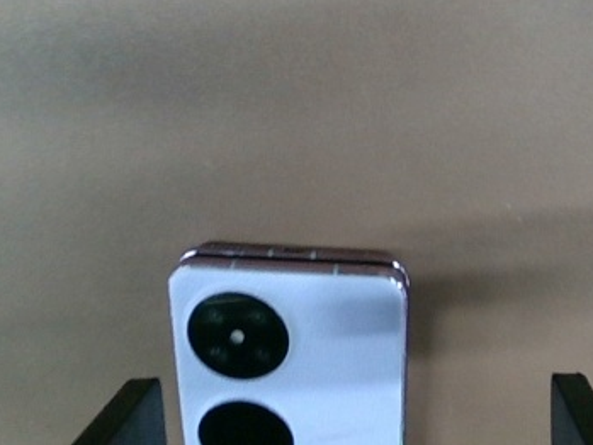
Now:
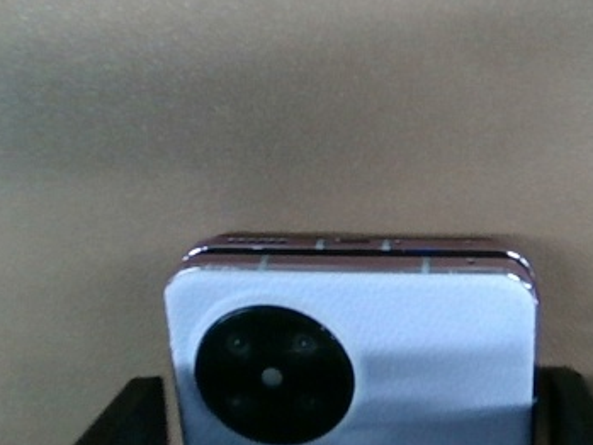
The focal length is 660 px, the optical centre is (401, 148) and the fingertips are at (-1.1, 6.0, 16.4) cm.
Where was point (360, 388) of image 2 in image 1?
[293, 345]
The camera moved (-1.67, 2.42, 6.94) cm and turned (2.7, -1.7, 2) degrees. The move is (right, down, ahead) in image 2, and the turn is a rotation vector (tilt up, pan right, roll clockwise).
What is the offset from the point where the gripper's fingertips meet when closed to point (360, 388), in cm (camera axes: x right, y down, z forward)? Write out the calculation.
In image 1: (293, 345)
Lens distortion: small
Corrected for the turn = (293, 345) rotated by (-2.7, 1.7, -2) degrees = (319, 382)
Disparity in x = 319 - 360 = -41 px
Pixels from centre = 319 - 401 = -82 px
Depth = (focal length * move right - pixels from centre * move ahead) / disparity = (660 * (-1.67) - (-82) * 6.94) / (-41) = (-1102.2 - (-569.08)) / (-41) = -533.12 / (-41) = 13.0 cm
Right of the camera = (x - centre x) * depth / focal length = (360 - 401) * 13.0 / 660 = -0.8 cm
Down from the camera = (y - centre y) * depth / focal length = (388 - 148) * 13.0 / 660 = 4.7 cm
Offset = (right, down, depth) - fingertips = (-0.8, 4.7, 13.0) - (-1.1, 6.0, 16.4) = (0.3, -1.3, -3.4) cm
Between the fingers? maybe
